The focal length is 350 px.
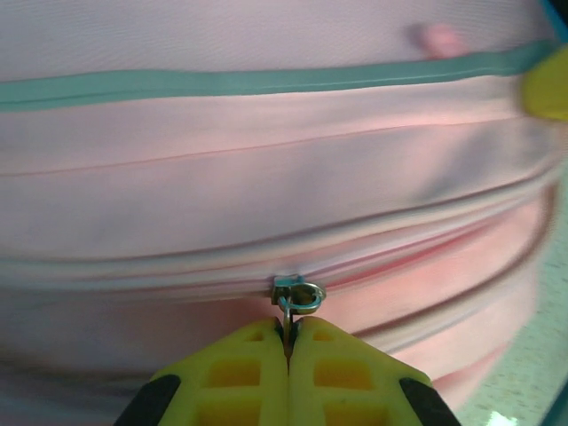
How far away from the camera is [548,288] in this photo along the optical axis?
0.309 m

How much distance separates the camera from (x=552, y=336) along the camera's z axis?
297mm

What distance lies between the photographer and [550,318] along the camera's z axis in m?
0.302

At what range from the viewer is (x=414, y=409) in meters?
0.054

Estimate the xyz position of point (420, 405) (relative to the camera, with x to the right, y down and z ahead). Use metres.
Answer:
(0.022, 0.031, 0.055)

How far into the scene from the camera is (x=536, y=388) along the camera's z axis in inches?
10.89

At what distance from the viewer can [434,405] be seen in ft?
0.185

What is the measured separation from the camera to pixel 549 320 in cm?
30.1

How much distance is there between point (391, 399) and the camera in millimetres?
57

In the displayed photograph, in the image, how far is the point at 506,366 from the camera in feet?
0.892
